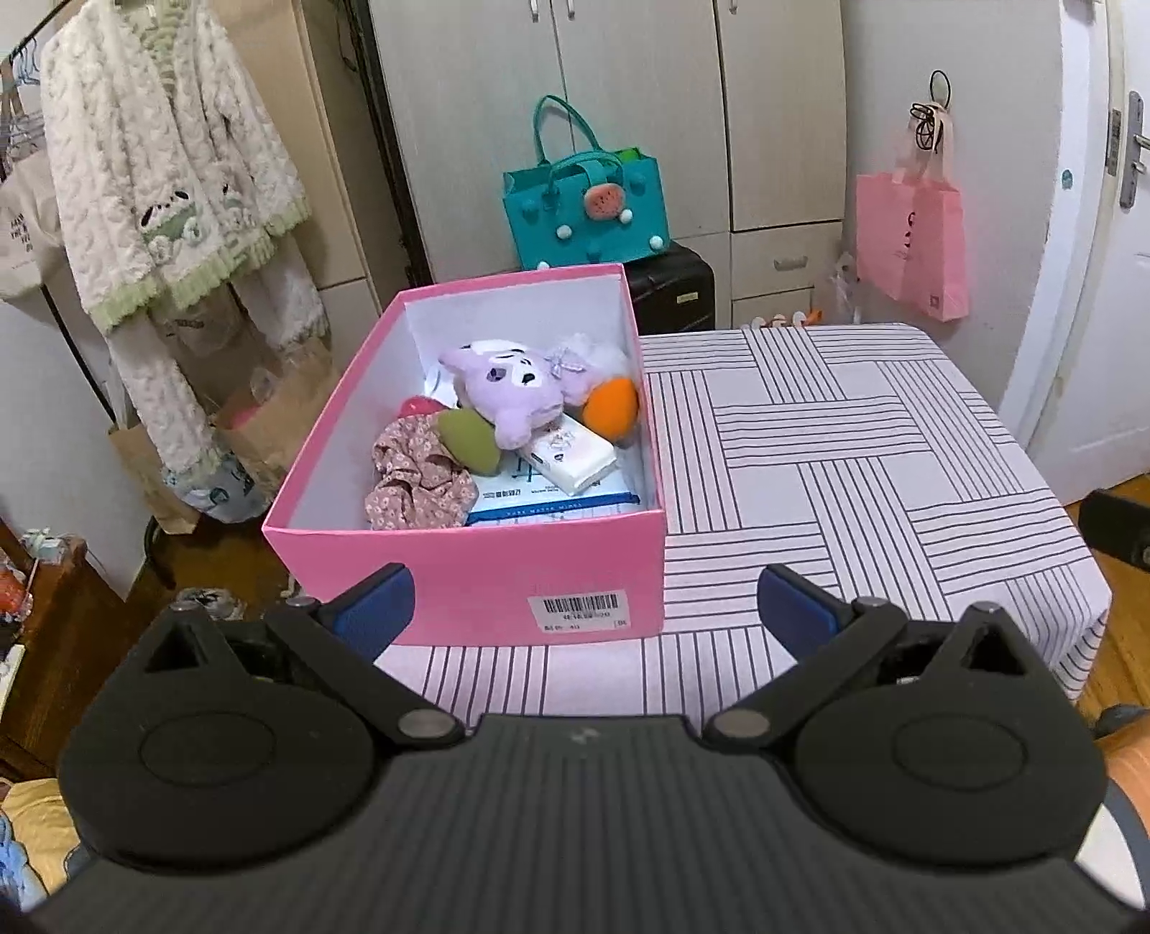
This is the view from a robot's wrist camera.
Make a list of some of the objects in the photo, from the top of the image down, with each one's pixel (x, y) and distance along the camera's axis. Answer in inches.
teal felt handbag: [596, 205], 35.1 in
pink tote bag: [911, 241], 35.0 in
black suitcase: [671, 291], 39.6 in
purple plush toy: [520, 391], 13.9 in
orange plush ball: [610, 411], 15.0 in
green plush toy: [468, 438], 14.4 in
brown paper bag: [267, 438], 38.3 in
brown paper bag: [136, 450], 38.9 in
white tissue pack: [567, 452], 14.5 in
pink box: [475, 586], 10.0 in

